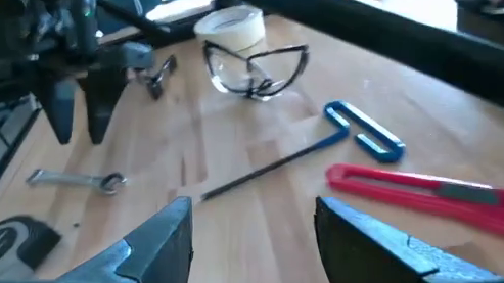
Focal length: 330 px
Which direction, right or left, gets the blue-handled hex key seen at (337, 106) over to the silver wrench seen at (103, 183)?
Answer:
Left
For reaching the blue-handled hex key seen at (337, 106), does the silver wrench seen at (103, 183) go up or down in the picture?
Answer:
Up
Does a forward move of 110mm leave the gripper's fingertips short of the blue-handled hex key seen at (337, 106)?
Answer:
Yes
